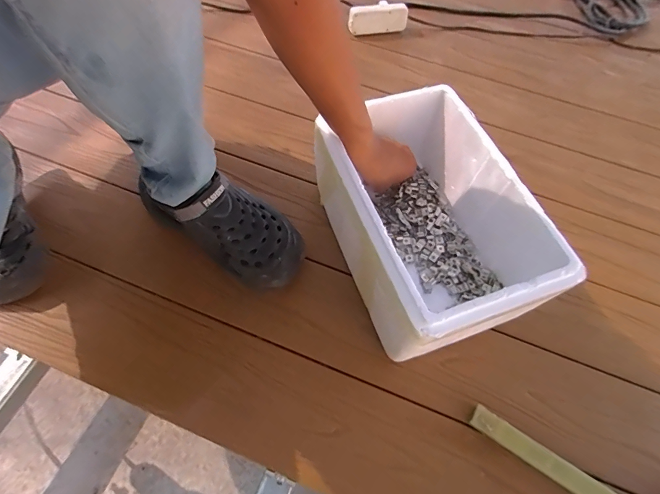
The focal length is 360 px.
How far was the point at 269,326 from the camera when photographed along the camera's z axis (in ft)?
1.720

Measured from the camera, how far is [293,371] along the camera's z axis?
1.631 feet

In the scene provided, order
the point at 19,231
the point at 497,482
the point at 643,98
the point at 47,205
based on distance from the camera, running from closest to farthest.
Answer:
the point at 497,482 → the point at 19,231 → the point at 47,205 → the point at 643,98

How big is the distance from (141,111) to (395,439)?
467 millimetres

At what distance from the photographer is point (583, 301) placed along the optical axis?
56.9 centimetres

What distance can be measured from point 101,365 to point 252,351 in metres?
0.199

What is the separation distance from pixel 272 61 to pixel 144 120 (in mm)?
553

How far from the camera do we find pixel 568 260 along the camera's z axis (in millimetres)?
407

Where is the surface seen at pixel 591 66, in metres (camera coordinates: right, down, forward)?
(0.610, -0.422, 0.840)

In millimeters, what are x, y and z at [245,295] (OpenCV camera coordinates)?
(-129, 74, 552)

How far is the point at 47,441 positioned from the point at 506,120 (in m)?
1.004

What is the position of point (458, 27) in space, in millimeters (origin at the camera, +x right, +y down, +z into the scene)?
(310, -529, 865)

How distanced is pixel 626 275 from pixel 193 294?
2.294 ft

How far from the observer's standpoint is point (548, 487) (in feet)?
1.477

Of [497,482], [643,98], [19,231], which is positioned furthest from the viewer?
[643,98]

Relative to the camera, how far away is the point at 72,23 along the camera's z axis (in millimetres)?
204

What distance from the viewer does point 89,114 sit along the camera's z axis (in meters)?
0.694

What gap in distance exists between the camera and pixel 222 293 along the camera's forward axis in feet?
1.820

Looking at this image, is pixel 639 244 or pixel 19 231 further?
pixel 639 244

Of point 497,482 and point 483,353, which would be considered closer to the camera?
point 497,482

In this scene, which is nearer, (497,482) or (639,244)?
(497,482)

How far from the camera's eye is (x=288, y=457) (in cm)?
45.1

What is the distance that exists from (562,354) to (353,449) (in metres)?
0.334
